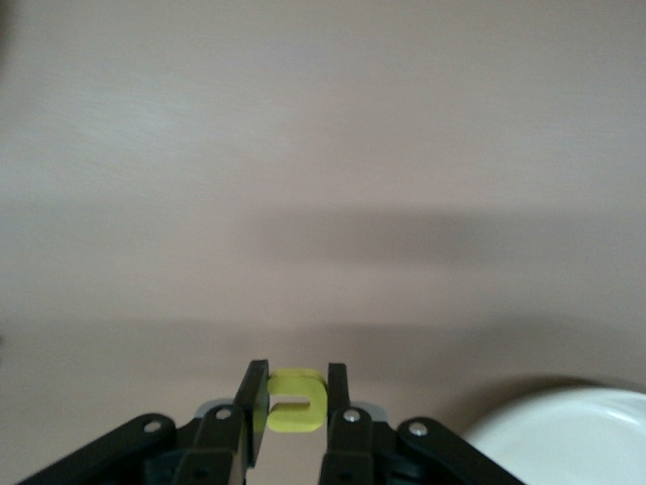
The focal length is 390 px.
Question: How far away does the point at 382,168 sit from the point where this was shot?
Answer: 8.6 in

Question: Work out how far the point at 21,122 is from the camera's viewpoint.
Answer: 8.4 in

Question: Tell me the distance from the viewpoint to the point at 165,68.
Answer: 8.3 in

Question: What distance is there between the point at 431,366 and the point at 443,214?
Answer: 3.7 in

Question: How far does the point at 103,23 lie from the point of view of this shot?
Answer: 8.1 in

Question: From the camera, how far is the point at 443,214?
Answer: 8.8 in

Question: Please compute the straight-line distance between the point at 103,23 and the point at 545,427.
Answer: 13.6 in

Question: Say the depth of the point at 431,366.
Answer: 9.4 in

